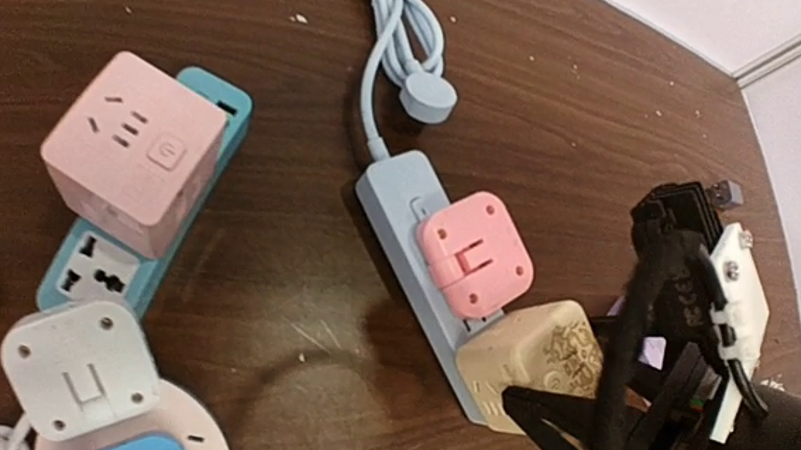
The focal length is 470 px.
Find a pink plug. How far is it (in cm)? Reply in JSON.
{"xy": [473, 254], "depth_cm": 27.0}
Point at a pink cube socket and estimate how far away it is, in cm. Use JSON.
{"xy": [136, 153], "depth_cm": 15.7}
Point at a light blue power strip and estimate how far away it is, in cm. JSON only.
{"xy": [395, 195], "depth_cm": 27.7}
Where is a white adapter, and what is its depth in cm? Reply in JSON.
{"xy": [79, 374], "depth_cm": 15.4}
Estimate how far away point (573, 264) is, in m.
0.368
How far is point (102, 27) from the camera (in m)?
0.243
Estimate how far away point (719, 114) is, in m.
0.603
